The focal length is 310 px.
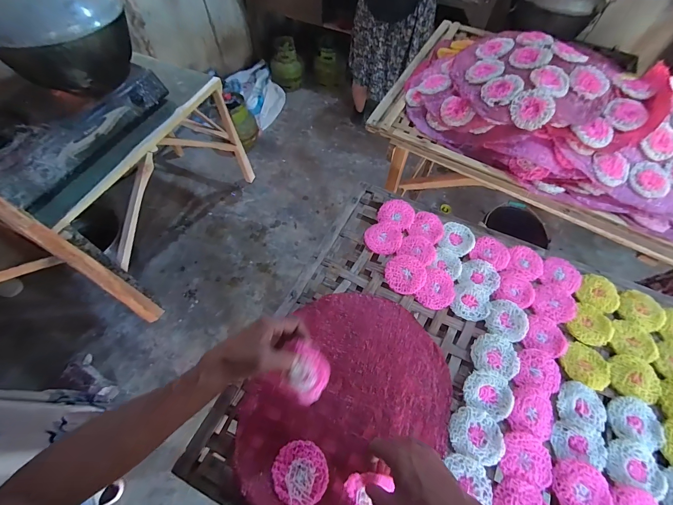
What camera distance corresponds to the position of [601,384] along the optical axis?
0.507 m

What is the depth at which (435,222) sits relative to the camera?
661 millimetres

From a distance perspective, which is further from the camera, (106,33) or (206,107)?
(206,107)

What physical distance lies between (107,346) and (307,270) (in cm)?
136.1

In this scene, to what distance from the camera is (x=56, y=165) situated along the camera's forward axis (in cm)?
102.8

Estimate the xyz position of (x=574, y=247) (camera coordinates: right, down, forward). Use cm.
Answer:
(130.7, -3.0, 168.7)

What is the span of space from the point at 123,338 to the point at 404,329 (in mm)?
1472

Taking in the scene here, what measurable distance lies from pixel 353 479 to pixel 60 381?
132.0 centimetres

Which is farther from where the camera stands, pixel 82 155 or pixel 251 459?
pixel 82 155

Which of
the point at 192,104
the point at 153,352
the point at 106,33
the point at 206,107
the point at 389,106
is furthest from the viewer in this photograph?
the point at 206,107

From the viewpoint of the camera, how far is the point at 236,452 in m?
0.453

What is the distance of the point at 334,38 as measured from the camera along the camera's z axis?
2.095m

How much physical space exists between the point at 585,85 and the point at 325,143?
60.97 inches

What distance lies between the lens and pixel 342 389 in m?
0.501

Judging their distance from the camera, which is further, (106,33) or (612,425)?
(106,33)

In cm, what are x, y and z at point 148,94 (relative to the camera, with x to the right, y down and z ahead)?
(-72.8, -61.3, 118.9)

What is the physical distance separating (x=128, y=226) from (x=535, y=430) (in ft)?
4.660

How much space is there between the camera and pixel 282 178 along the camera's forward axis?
1.875 metres

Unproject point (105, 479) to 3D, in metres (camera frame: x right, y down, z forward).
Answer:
(-0.240, 0.236, 0.320)

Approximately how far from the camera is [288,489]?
0.427 meters

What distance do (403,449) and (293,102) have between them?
2.268 metres

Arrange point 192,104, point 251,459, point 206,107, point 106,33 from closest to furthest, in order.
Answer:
1. point 251,459
2. point 106,33
3. point 192,104
4. point 206,107

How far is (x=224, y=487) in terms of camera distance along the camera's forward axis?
16.89 inches
